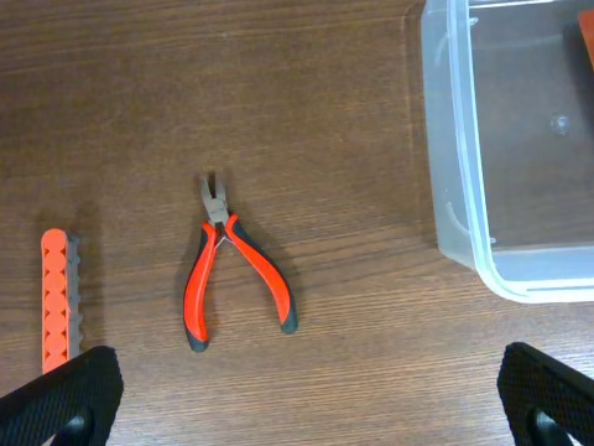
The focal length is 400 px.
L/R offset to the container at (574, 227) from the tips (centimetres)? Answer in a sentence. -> The sideways correction needed to align the end effector with the container is 17.0 centimeters right.
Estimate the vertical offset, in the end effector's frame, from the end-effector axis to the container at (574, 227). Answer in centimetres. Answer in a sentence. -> For the arm to point straight at the container at (574, 227), its up/down shift in gripper coordinates is 4.4 centimeters down.
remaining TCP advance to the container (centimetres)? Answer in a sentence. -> Along the tool axis, the container sits beyond the tool tip by 16.1 centimeters.
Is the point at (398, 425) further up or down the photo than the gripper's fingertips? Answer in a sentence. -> The point at (398, 425) is further down in the photo.
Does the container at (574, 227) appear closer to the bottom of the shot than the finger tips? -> No.
